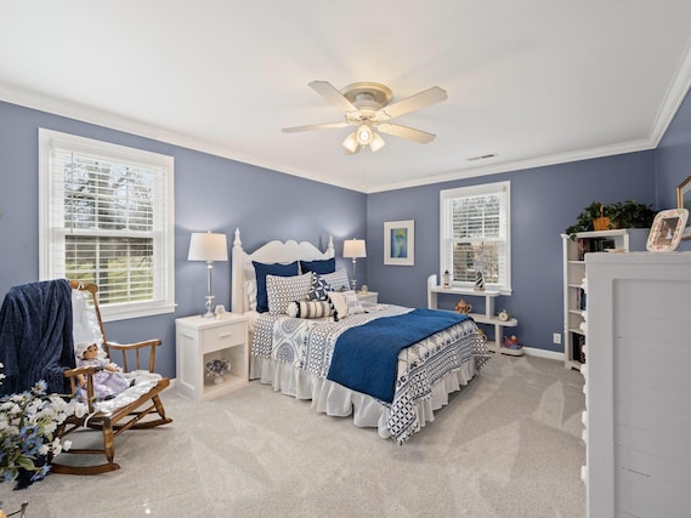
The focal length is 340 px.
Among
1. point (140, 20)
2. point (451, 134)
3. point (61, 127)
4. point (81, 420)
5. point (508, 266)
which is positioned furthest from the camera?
point (508, 266)

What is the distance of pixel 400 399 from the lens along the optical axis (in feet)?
7.67

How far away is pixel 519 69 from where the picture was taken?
2203mm

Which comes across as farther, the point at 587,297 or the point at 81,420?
the point at 81,420

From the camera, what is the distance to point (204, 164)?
3.64 meters

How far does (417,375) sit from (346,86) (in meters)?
2.12

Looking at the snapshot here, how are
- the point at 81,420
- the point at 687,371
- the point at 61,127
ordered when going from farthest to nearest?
the point at 61,127 → the point at 81,420 → the point at 687,371

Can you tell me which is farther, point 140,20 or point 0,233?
point 0,233

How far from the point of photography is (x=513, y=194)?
450cm

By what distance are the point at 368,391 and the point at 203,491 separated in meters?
1.17

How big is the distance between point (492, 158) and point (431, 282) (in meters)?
1.83

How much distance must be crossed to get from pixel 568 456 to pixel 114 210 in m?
3.98

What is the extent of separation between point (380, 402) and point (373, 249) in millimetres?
3737

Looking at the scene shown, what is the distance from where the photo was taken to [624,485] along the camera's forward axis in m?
1.05

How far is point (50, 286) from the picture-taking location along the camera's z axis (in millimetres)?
2254

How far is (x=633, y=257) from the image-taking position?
100 cm

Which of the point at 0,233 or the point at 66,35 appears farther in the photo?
the point at 0,233

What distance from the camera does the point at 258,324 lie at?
11.5ft

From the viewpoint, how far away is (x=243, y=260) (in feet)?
12.8

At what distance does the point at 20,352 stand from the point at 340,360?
6.71 feet

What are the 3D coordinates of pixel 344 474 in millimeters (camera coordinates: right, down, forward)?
(-8, 1294, 2031)

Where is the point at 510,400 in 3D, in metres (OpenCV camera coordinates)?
(1.46, 1.26, 3.02)

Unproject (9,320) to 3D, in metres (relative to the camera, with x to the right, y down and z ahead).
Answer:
(-1.98, 0.37, 1.98)
